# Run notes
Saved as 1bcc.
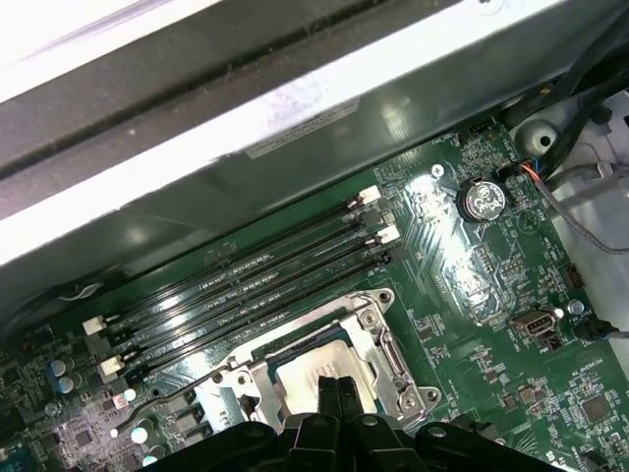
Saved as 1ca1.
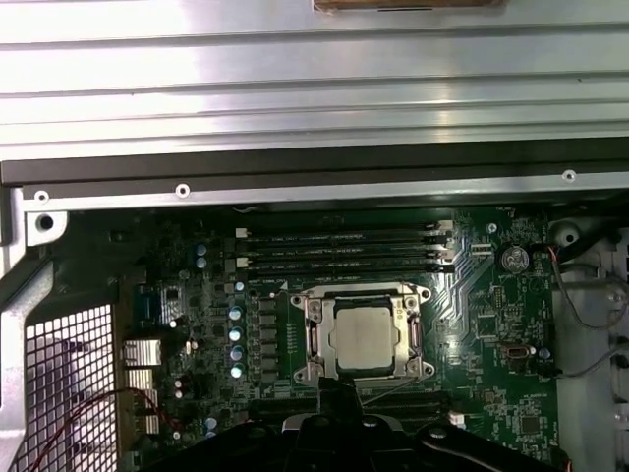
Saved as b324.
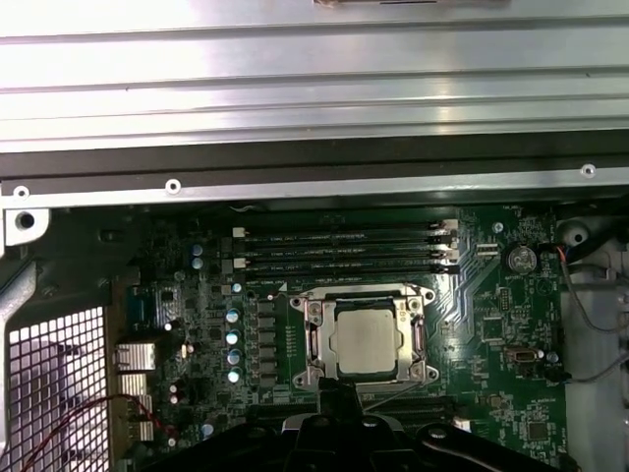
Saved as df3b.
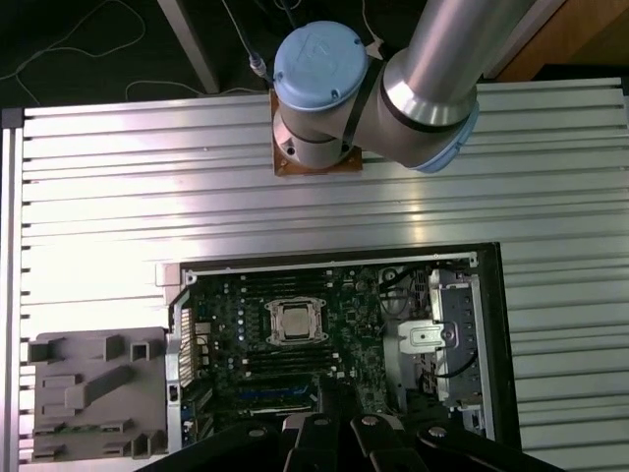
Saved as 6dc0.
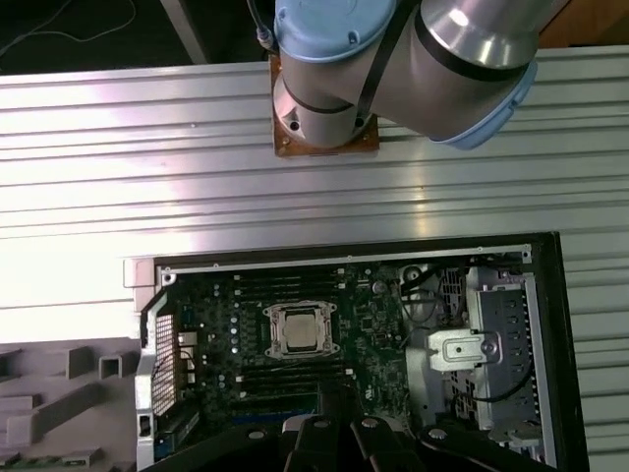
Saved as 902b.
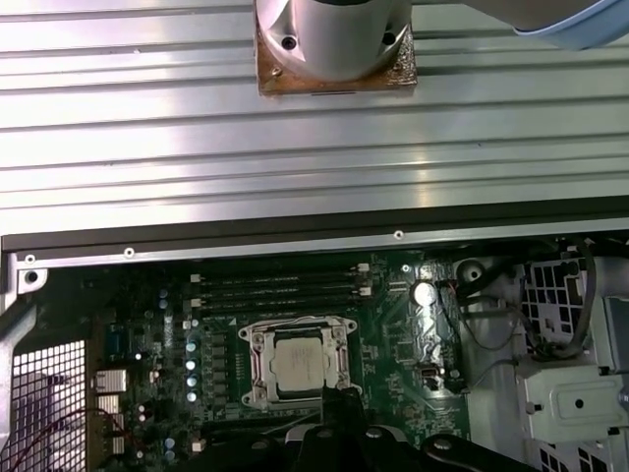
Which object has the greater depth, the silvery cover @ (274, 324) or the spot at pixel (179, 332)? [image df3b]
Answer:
The silvery cover @ (274, 324)
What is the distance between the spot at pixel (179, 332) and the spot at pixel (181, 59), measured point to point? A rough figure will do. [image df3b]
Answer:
Approx. 1447 mm
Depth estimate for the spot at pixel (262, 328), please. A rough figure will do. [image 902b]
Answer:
Approx. 337 mm
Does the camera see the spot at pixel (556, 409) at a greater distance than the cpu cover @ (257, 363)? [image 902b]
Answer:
Nope
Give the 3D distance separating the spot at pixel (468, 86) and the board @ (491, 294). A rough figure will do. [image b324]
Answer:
Approx. 161 mm
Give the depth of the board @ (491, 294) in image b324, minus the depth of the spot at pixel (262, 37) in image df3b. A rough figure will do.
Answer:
-1374 mm
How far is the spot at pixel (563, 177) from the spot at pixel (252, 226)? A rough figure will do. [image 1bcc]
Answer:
Approx. 176 mm
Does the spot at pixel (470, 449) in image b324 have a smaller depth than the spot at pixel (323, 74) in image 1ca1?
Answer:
Yep
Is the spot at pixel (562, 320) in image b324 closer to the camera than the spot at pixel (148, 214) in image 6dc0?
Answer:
Yep
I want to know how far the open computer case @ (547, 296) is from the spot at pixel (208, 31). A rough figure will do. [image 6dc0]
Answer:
Approx. 1553 mm
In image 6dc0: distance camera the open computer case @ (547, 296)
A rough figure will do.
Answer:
Approx. 400 mm
